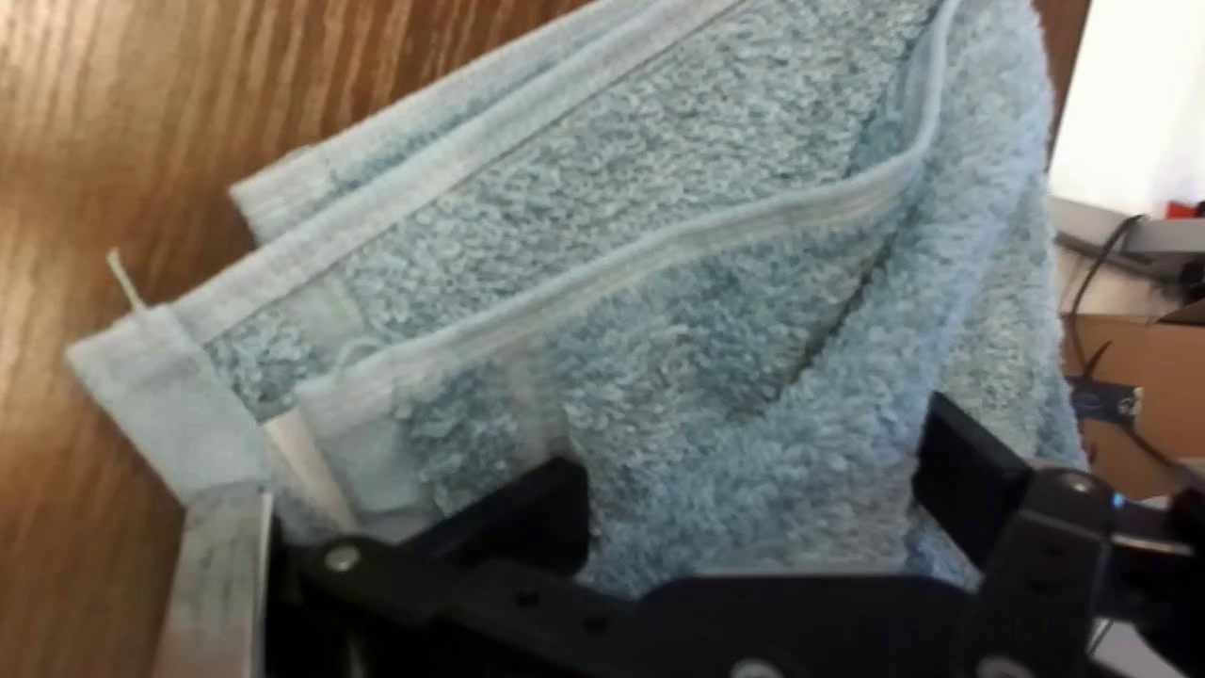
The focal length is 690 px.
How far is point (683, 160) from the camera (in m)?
0.135
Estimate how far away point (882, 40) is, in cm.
14.0
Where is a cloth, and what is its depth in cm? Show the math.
Position in the image: (726, 222)
Edges: (141, 314), (1052, 282)
Apparent size = sqrt((1052 - 141)^2 + (314 - 282)^2) = 912 px
Actual size: about 17.4 cm
Distance = focal length * actual size / apparent size = 690 * 17.4 / 912 = 13.2 cm
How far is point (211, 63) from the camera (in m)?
0.110
